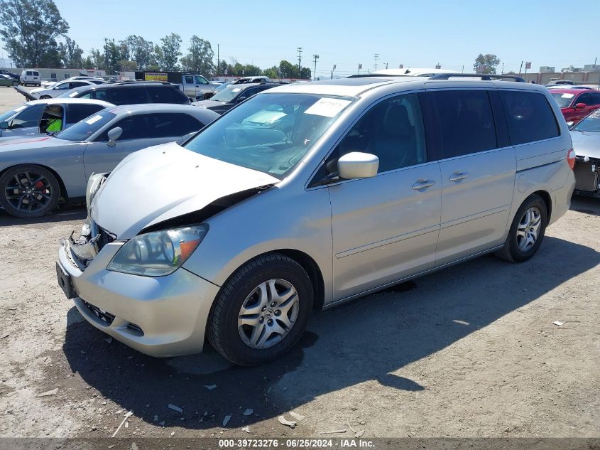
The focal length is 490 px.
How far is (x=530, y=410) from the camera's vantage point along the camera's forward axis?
2.94 m

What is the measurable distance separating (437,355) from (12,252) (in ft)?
15.4

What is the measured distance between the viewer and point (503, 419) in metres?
2.86

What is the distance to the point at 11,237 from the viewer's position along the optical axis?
6.03 m

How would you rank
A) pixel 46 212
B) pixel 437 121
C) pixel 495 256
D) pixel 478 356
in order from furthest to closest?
pixel 46 212 > pixel 495 256 > pixel 437 121 > pixel 478 356

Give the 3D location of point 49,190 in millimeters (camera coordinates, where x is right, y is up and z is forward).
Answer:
(-3604, 490, 7004)

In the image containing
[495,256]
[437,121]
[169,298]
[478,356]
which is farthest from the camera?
[495,256]

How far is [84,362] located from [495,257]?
423 cm

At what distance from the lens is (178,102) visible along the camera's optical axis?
42.9 ft

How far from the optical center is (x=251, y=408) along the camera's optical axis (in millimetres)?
2889

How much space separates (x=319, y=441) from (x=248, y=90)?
53.9ft

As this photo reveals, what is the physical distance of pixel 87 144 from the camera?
720 cm

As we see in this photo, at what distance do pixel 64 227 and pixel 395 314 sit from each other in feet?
15.3

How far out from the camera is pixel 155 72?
33250 mm

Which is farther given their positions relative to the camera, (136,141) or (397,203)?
(136,141)

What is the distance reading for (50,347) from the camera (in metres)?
3.50

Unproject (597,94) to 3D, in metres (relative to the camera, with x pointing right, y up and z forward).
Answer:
(10.64, 4.67, 17.42)

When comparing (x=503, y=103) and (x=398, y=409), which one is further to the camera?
(x=503, y=103)

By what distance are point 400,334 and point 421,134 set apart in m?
1.63

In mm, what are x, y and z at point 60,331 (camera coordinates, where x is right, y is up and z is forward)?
(-1833, -816, 3732)

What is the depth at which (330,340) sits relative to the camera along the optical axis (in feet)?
12.0

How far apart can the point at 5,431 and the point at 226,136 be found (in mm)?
2626
